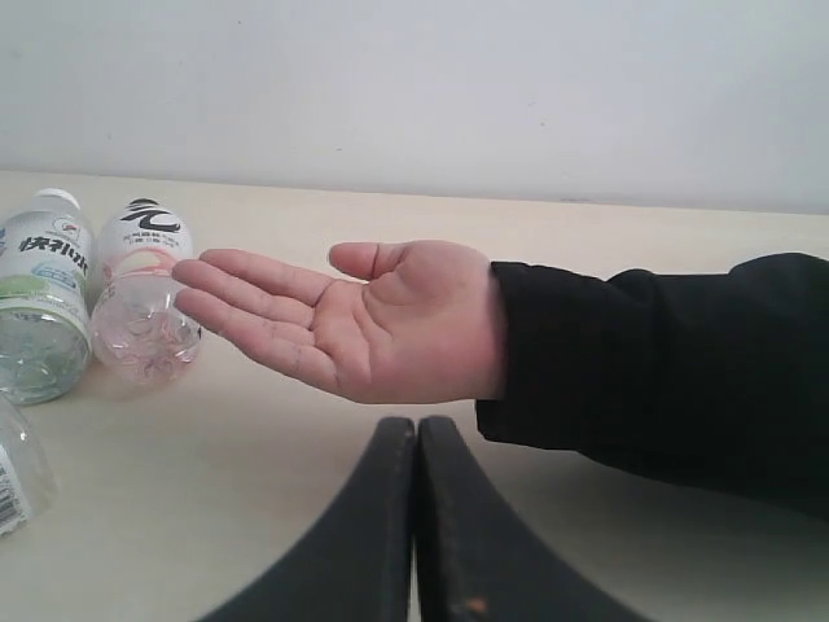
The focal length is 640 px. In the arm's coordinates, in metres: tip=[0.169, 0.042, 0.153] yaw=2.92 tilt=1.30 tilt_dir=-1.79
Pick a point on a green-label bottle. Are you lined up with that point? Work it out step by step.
Green-label bottle: pixel (42, 312)
Going straight down, the gripper lands: below the image
Gap right in the image ~ -0.213 m
Gap up in the image ~ 0.216 m
Image right, in the arm's axes = (cos(yaw), sin(yaw)) = (cos(2.92), sin(2.92)) = (-0.976, 0.220)
Image up, in the arm's axes = (-sin(yaw), cos(yaw)) = (-0.220, -0.976)
Move = gap right * image right + gap up * image up = -0.213 * (-0.976, 0.220) + 0.216 * (-0.220, -0.976) = (0.160, -0.258) m
Target = tip + move = (0.169, 0.042) + (0.160, -0.258) = (0.329, -0.216) m
Distance to move = sqrt(0.160**2 + (-0.258)**2) = 0.304 m
Lined up (within 0.02 m)? 0.304 >= 0.02, so no
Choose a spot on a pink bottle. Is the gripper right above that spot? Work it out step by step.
Pink bottle: pixel (147, 312)
Going straight down, the gripper lands: below the image
Gap right in the image ~ -0.159 m
Gap up in the image ~ 0.229 m
Image right, in the arm's axes = (cos(yaw), sin(yaw)) = (cos(2.92), sin(2.92)) = (-0.976, 0.220)
Image up, in the arm's axes = (-sin(yaw), cos(yaw)) = (-0.220, -0.976)
Move = gap right * image right + gap up * image up = -0.159 * (-0.976, 0.220) + 0.229 * (-0.220, -0.976) = (0.105, -0.258) m
Target = tip + move = (0.169, 0.042) + (0.105, -0.258) = (0.274, -0.216) m
Distance to move = sqrt(0.105**2 + (-0.258)**2) = 0.279 m
Lined up (within 0.02 m)? 0.279 >= 0.02, so no
